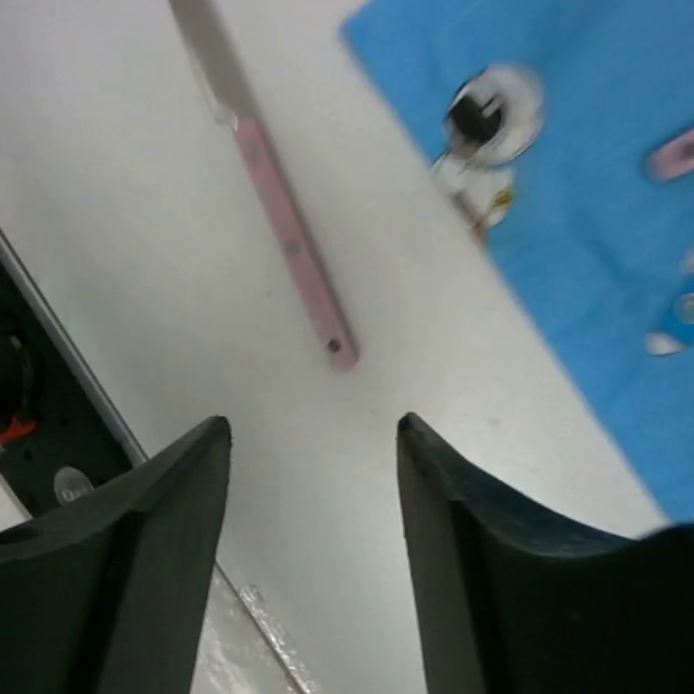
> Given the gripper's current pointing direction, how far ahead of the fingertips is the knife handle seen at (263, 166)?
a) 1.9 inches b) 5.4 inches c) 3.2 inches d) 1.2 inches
b
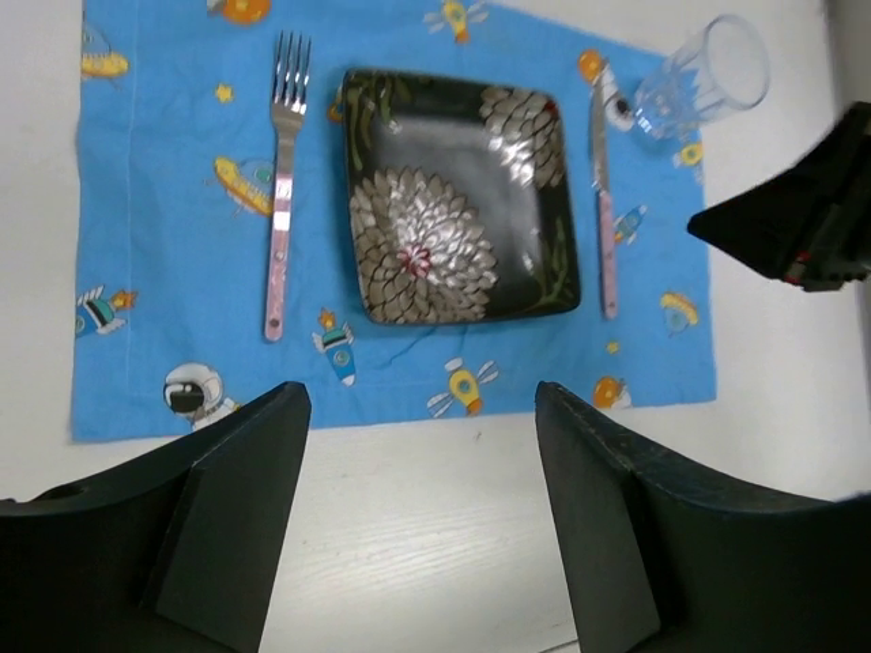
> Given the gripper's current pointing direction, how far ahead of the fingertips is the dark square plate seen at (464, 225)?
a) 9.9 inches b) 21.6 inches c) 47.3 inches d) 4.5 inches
a
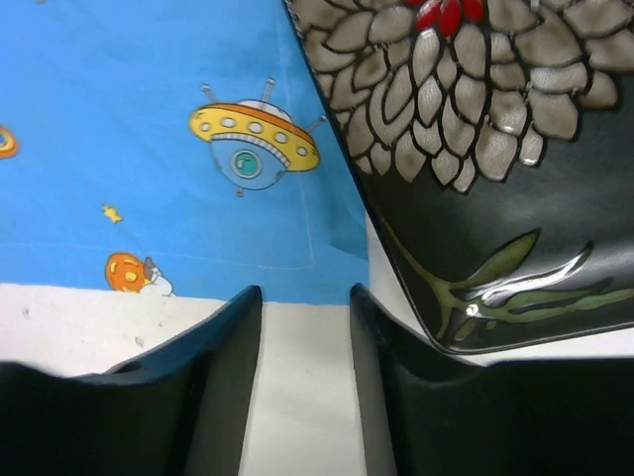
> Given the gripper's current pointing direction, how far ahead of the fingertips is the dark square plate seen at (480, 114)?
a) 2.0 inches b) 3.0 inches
a
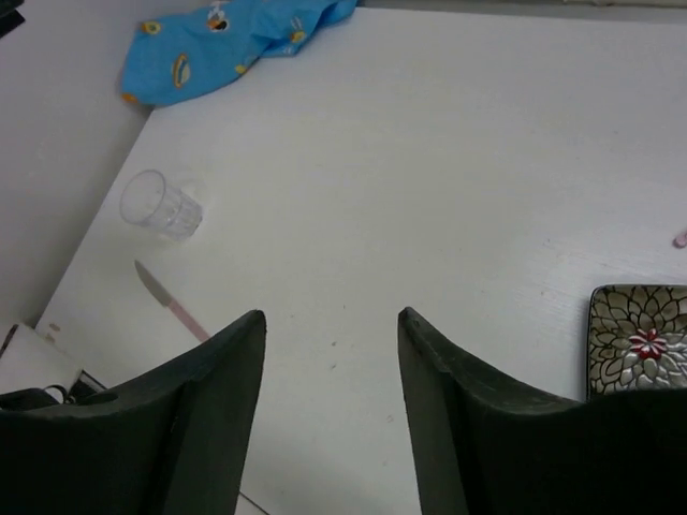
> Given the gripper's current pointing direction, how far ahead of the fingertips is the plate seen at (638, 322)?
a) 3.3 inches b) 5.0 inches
b
